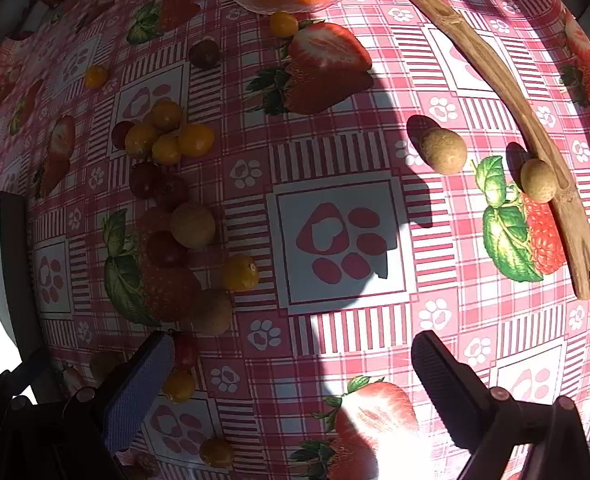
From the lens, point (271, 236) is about 6.2 inches away.
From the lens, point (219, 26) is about 6.9 inches away.
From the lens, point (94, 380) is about 6.8 inches away.
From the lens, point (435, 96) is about 5.9 inches away.
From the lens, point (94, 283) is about 6.9 inches away.
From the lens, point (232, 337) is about 6.2 inches away.
